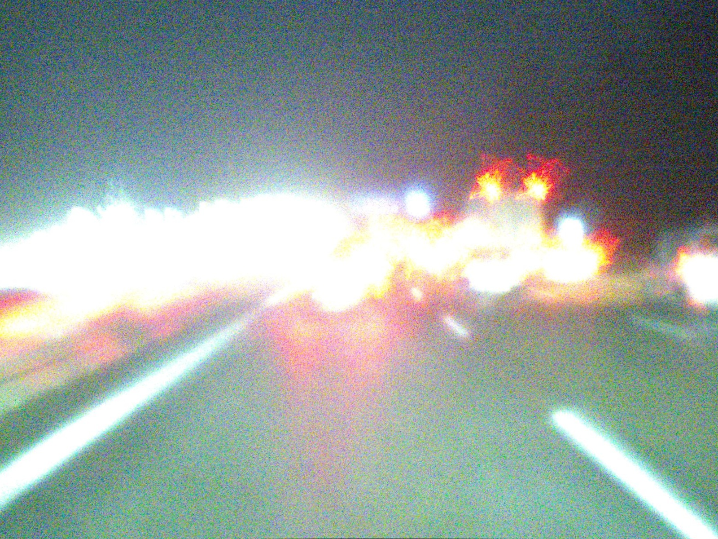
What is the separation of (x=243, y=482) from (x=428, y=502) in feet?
4.33

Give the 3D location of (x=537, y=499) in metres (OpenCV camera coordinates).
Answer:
(1.08, 1.38, 9.31)

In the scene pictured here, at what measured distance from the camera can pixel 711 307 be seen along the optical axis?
2959 centimetres

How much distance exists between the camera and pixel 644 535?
8.30 meters

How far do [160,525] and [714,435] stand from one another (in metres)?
5.53

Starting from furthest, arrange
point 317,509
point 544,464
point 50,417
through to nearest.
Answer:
1. point 50,417
2. point 544,464
3. point 317,509

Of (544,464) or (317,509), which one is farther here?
(544,464)

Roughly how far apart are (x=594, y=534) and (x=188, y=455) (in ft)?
12.8

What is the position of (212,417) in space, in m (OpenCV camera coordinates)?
(-1.27, 1.27, 13.31)

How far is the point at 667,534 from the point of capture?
843cm

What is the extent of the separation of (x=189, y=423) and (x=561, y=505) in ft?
14.8

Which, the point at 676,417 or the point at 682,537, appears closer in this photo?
the point at 682,537

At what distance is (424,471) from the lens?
10.4 meters

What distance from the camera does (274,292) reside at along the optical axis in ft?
95.4

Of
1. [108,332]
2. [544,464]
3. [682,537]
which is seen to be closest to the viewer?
[682,537]

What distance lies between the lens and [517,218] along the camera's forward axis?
7316cm

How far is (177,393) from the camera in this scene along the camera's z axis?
51.9 feet

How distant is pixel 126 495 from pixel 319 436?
3.22 m

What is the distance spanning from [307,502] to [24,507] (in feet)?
5.54

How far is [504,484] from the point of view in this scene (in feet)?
32.8

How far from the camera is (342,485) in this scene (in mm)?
9919

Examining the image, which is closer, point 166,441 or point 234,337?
point 166,441

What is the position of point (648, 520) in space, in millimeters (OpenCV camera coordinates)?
(1724, 1484, 9155)
